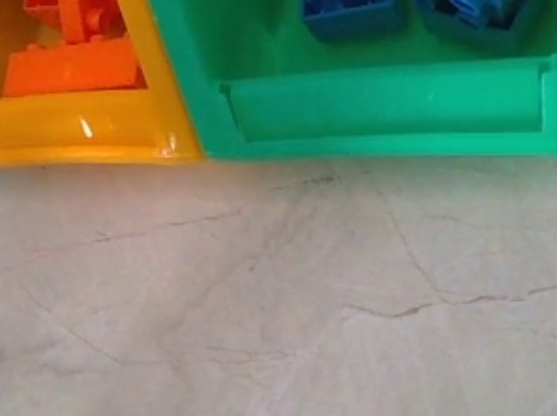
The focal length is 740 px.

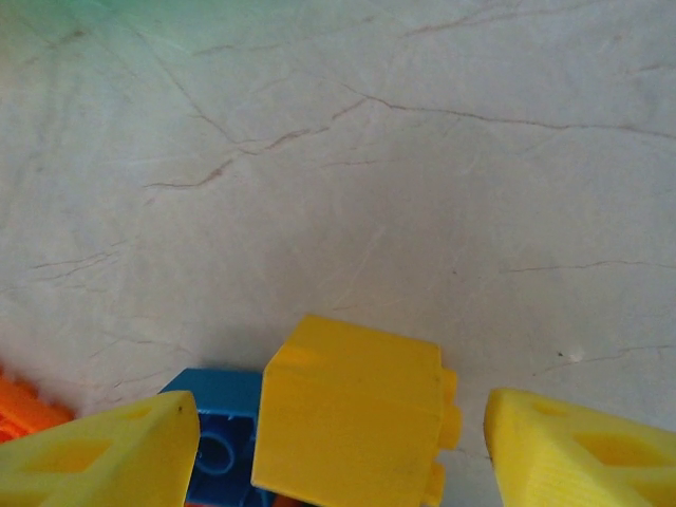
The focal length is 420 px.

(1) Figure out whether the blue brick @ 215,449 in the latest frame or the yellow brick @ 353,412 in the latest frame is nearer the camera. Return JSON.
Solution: {"result": "yellow brick"}
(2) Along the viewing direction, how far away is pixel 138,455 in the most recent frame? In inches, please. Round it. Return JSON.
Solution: {"result_in": 3}
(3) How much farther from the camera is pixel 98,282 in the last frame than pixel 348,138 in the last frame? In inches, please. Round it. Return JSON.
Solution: {"result_in": 1}
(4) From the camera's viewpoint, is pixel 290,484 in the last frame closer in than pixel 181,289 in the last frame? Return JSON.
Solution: {"result": true}
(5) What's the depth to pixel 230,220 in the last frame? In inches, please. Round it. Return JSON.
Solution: {"result_in": 5}
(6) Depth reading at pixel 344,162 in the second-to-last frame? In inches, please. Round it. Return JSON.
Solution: {"result_in": 10}
